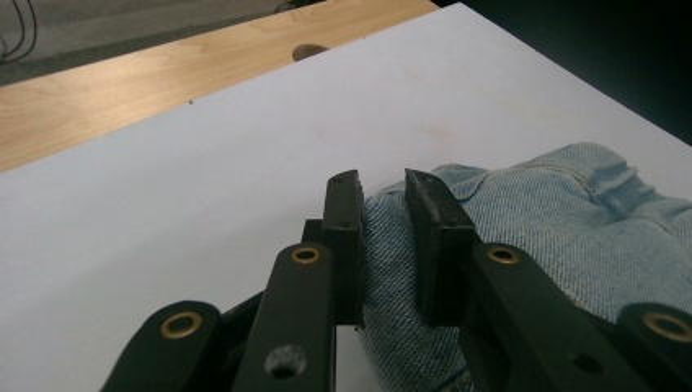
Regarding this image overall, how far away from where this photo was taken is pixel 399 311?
0.294 ft

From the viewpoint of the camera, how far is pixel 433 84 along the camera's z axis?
1.154 feet

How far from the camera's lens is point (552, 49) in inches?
20.85

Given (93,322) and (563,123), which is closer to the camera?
(93,322)

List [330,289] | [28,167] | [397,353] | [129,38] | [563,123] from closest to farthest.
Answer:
[330,289] → [397,353] → [28,167] → [563,123] → [129,38]

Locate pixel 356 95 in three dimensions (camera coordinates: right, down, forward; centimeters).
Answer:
(0.9, -9.0, 31.6)

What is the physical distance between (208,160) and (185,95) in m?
0.095

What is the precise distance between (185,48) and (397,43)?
8.44 inches

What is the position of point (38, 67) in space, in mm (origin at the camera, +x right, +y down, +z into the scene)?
(-1001, -418, 1144)

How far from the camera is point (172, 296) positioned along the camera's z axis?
18.7 cm

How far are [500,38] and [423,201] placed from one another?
0.436 meters

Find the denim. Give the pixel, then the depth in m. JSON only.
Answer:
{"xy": [387, 245], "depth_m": 0.099}

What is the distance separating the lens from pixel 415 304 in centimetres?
9.0

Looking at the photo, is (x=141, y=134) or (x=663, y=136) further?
(x=663, y=136)

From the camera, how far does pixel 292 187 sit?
0.801ft

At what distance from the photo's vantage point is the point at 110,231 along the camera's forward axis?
0.654 feet

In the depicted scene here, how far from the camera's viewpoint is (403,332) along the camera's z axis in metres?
0.087

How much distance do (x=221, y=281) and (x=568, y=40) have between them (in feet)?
1.927
